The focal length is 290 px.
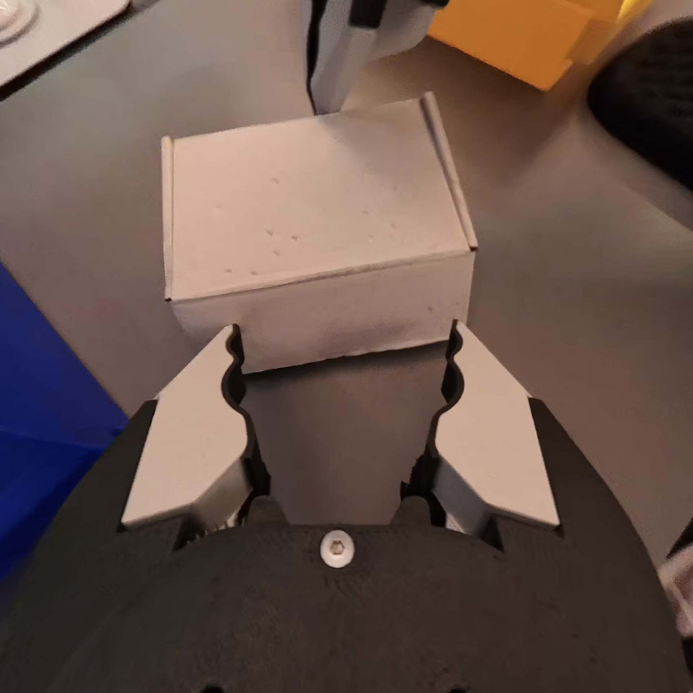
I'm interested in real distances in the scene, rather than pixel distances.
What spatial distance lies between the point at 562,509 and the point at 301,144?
190mm

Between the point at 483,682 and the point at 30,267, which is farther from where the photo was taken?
the point at 30,267

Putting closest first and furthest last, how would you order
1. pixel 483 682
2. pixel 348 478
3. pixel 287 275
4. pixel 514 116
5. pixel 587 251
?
pixel 483 682, pixel 287 275, pixel 348 478, pixel 587 251, pixel 514 116

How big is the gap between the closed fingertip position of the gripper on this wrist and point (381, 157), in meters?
0.090

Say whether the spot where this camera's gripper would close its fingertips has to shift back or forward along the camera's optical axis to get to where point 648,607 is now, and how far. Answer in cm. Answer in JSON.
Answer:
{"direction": "back", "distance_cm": 10.6}

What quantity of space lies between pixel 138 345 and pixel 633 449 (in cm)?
30.6

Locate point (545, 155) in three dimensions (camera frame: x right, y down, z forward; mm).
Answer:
(150, -143, 218)

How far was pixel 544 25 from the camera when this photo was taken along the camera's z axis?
7.94 inches

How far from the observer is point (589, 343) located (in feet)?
0.589

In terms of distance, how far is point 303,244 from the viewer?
0.145 m

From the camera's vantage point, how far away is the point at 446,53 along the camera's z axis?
25.0cm

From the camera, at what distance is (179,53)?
265mm

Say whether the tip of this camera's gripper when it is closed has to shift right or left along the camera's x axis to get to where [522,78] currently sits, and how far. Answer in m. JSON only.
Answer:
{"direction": "right", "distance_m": 0.143}

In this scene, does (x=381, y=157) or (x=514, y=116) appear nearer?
(x=381, y=157)

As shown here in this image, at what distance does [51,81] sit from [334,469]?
1.362 ft

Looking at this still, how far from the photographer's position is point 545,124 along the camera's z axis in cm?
22.6

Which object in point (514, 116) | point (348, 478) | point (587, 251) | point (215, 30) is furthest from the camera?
point (215, 30)

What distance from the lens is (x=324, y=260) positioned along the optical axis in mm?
142

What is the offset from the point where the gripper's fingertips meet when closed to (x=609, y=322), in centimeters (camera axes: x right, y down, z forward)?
(16.5, 0.0, 3.0)

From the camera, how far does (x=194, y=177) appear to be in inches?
6.23

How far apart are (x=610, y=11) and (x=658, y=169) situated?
0.105m

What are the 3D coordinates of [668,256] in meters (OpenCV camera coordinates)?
(0.213, -0.060, 0.192)

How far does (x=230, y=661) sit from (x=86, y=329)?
9.13 inches

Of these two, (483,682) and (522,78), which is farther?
(522,78)

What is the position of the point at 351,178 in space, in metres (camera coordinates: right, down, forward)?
(0.003, -0.089, 0.154)

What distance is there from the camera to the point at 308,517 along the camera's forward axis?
0.162 meters

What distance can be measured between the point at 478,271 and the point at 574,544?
17.3 centimetres
